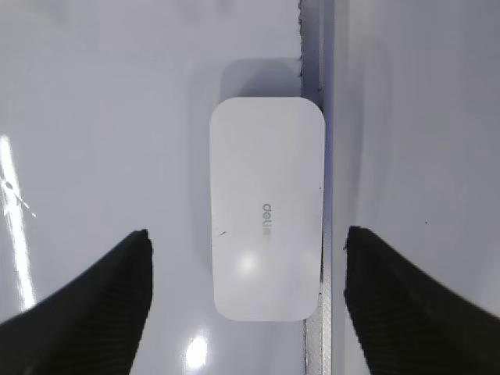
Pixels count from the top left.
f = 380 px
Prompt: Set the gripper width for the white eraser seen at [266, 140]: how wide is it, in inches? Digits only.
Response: 2.4

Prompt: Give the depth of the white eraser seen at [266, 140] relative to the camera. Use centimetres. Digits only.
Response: 20.5

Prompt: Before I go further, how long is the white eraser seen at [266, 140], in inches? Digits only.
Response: 5.2

